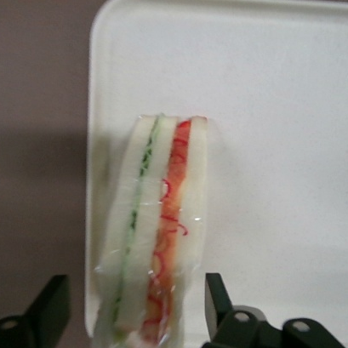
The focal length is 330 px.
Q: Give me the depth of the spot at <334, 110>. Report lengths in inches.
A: 9.0 inches, roughly.
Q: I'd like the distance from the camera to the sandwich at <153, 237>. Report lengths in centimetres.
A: Somewhere near 16.5 centimetres.
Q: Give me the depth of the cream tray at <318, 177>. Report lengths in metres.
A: The cream tray at <318, 177> sits about 0.238 metres away.
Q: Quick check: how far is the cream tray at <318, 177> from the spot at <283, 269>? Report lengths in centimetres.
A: About 7.6 centimetres apart.
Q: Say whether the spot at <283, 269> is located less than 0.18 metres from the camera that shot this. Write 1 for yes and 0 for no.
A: 0
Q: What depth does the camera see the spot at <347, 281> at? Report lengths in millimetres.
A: The camera is 250 millimetres from the spot at <347, 281>.
